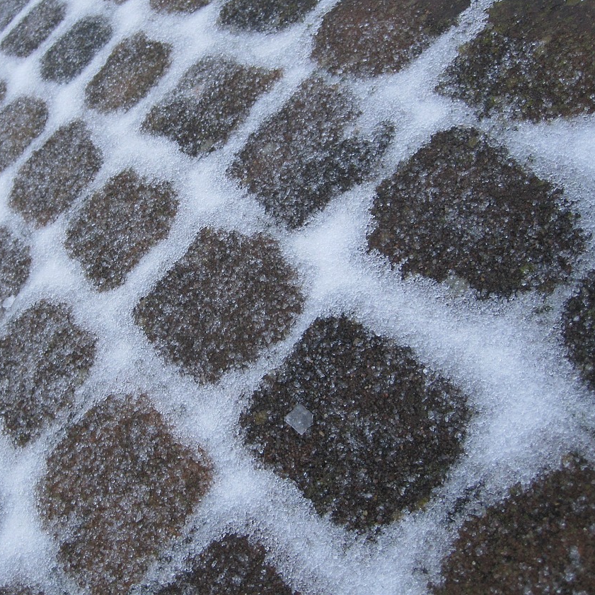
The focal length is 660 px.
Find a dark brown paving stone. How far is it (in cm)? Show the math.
Position in the image: (356, 424)
Opposite edges: (265, 378), (446, 471)
Size in pixels = √((446 - 265)² + (471 - 378)²) = 203 px
Physical size ≈ 9.0 cm
Distance = focal length · physical size / size in pixels = 660 · 9.0 / 203 = 29.3 cm
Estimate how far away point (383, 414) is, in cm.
28.8
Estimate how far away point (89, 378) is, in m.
0.356
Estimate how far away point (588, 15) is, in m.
0.324
